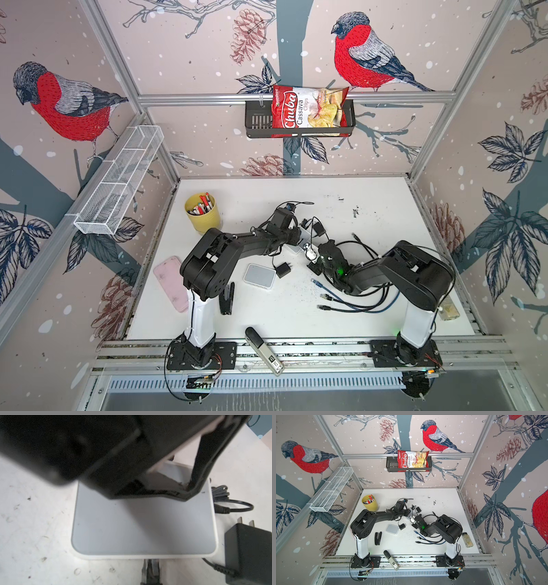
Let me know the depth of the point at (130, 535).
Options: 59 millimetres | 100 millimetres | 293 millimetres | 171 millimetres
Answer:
100 millimetres
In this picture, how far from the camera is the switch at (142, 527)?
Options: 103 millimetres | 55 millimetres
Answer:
103 millimetres
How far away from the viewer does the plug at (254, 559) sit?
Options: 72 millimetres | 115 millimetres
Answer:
115 millimetres
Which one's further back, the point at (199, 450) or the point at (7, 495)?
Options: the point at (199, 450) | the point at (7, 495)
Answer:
the point at (7, 495)
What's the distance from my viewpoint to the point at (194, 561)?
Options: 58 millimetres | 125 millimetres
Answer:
125 millimetres
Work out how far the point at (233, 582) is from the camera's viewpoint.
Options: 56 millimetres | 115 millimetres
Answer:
115 millimetres
